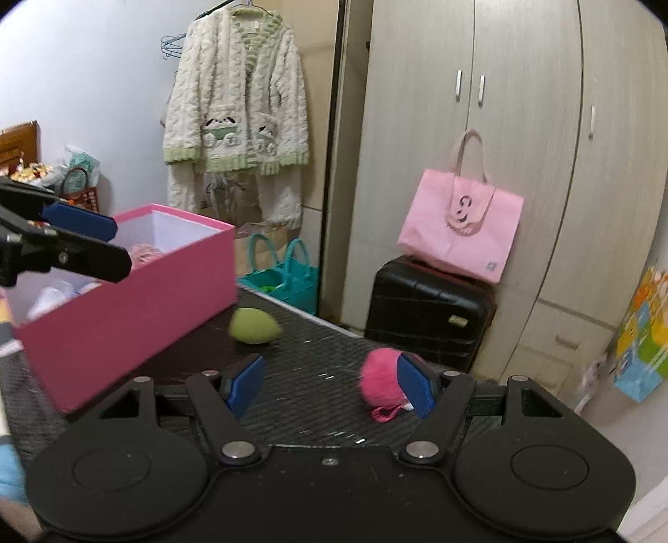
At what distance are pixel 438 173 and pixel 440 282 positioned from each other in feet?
1.06

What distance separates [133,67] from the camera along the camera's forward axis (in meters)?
0.97

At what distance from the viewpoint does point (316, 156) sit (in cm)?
120.7

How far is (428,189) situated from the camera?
84.5cm

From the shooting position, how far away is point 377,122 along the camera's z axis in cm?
91.3

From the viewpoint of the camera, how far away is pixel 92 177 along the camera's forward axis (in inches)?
39.72

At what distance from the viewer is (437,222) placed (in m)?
0.83

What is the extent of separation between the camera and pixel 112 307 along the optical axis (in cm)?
24.2

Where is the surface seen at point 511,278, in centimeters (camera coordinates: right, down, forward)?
(57.9, -3.5, 86.9)

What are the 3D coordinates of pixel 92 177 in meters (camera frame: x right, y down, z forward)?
(-1.039, -0.495, 1.011)

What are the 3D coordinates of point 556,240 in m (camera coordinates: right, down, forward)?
(0.684, -0.149, 0.748)

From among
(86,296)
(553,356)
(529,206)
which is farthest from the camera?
(553,356)

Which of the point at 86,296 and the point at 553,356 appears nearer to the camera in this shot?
the point at 86,296

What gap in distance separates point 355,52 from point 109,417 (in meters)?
1.37

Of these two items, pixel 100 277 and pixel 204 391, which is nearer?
pixel 204 391

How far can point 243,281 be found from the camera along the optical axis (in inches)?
43.02

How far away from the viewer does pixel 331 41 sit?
94.8cm

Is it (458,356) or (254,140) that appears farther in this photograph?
(254,140)

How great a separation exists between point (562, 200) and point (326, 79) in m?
0.96

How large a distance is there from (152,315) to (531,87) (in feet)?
3.38

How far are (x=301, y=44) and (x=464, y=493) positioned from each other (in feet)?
4.75

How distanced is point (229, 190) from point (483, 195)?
1186 mm

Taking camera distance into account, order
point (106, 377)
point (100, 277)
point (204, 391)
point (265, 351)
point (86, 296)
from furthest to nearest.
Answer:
1. point (265, 351)
2. point (106, 377)
3. point (86, 296)
4. point (100, 277)
5. point (204, 391)
